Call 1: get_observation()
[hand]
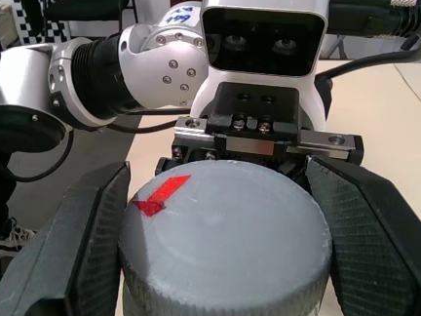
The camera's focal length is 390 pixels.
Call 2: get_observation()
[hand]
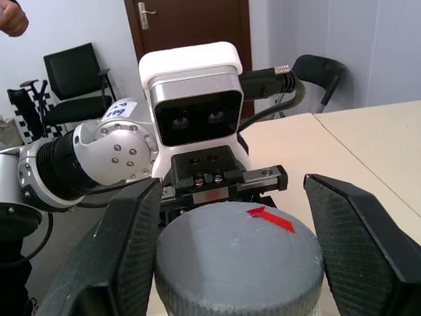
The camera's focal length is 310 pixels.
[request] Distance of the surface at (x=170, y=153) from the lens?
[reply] 18.4 cm
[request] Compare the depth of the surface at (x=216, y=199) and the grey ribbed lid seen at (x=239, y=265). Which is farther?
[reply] the surface at (x=216, y=199)
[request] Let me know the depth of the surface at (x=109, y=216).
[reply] 7.0 cm
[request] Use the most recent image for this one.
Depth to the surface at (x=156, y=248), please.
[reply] 8.6 cm
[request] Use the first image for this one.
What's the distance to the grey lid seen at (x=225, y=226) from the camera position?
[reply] 8.4 cm
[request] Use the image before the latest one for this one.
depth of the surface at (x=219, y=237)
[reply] 8.2 cm
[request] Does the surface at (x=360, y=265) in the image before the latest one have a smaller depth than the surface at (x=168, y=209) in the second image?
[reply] yes
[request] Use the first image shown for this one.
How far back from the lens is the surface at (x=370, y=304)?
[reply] 7.2 cm
